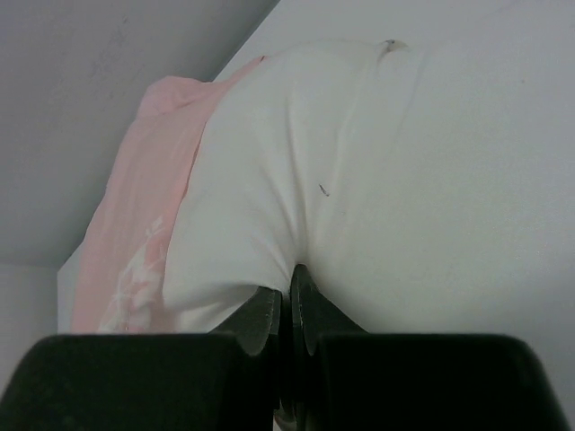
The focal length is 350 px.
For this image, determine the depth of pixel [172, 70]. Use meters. 0.566 m
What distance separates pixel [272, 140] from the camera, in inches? 7.0 in
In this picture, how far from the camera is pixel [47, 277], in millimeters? 807 mm
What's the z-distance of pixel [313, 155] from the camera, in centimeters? 17.7 cm
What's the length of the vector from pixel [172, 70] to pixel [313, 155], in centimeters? 48.6 cm
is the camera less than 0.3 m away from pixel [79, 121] no
